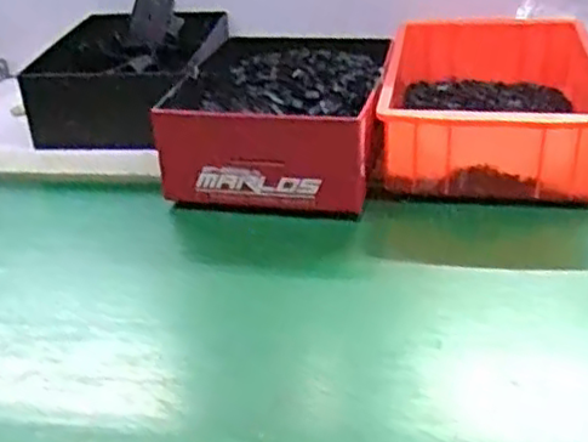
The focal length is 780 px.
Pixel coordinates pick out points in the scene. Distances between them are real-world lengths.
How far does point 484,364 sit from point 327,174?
0.224m

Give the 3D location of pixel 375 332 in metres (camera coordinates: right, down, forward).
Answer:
(0.059, 0.081, 0.569)

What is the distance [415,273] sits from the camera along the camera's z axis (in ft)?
2.085

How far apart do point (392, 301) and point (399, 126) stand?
165 mm

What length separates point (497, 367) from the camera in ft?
1.723

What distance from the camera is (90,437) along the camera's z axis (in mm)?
495

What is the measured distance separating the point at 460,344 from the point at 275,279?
161mm

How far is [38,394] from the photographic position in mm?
523

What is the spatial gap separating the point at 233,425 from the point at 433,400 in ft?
0.421

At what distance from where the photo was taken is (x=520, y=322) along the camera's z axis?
22.38 inches

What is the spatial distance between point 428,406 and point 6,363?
0.292 metres

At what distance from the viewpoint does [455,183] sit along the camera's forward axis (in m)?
0.695

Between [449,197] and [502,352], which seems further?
[449,197]

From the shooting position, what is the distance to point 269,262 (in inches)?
25.79

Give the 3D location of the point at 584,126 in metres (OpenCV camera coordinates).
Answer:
(0.244, -0.079, 0.656)

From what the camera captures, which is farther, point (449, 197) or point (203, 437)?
point (449, 197)

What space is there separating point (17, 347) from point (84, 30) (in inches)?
19.40

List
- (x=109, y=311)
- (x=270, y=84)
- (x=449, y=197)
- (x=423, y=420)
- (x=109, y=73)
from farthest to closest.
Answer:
(x=109, y=73), (x=270, y=84), (x=449, y=197), (x=109, y=311), (x=423, y=420)

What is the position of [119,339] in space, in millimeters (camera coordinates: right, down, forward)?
(-127, 86, 571)

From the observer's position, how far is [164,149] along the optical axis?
2.308ft

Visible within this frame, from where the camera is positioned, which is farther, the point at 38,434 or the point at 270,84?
the point at 270,84

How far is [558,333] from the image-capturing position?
1.820 feet

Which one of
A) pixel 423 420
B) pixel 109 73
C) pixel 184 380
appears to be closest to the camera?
pixel 423 420
